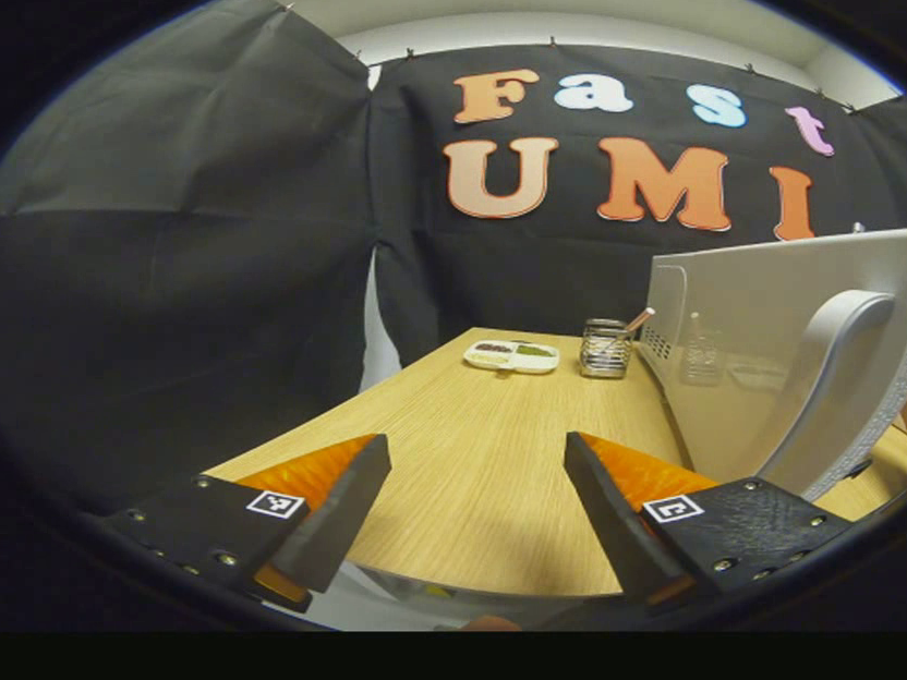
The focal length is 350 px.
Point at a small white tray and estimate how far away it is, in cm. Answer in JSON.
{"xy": [514, 354], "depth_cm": 60.9}
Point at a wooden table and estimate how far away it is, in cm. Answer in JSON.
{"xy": [482, 484], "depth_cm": 26.0}
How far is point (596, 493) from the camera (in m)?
0.097
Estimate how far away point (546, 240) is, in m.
0.928
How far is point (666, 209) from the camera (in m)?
0.813
